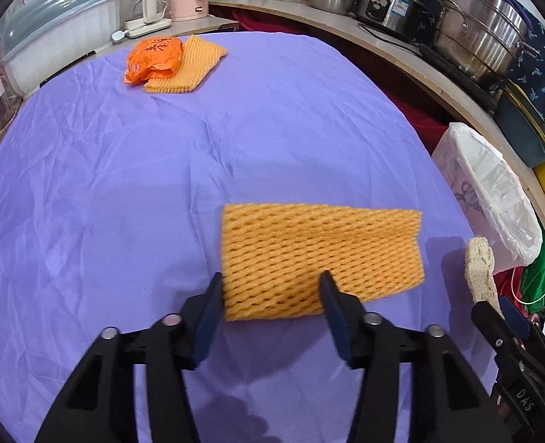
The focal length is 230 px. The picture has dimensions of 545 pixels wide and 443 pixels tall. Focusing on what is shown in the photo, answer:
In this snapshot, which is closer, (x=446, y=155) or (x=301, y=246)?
(x=301, y=246)

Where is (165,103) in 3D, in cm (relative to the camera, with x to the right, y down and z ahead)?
(-11.0, -12.1, 19.0)

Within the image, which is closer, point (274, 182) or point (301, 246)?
point (301, 246)

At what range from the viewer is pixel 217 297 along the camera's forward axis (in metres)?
0.10

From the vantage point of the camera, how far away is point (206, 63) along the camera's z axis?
22.4 cm

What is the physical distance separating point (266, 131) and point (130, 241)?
0.14m

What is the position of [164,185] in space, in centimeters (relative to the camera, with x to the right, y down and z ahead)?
(-7.7, -2.5, 14.5)

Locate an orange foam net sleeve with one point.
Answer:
(322,258)

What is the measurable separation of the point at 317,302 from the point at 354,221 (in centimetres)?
5.2

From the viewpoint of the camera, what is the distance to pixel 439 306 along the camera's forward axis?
0.440ft

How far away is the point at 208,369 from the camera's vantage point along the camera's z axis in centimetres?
9.9

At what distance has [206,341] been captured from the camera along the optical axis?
0.07 meters

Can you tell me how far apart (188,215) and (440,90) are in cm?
48.2

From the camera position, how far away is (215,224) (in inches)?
5.44

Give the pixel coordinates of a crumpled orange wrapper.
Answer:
(155, 58)

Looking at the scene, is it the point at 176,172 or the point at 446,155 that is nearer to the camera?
the point at 176,172

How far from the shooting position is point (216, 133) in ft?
0.58

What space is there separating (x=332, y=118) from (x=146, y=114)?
0.19m

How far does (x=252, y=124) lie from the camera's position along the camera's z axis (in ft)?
0.62
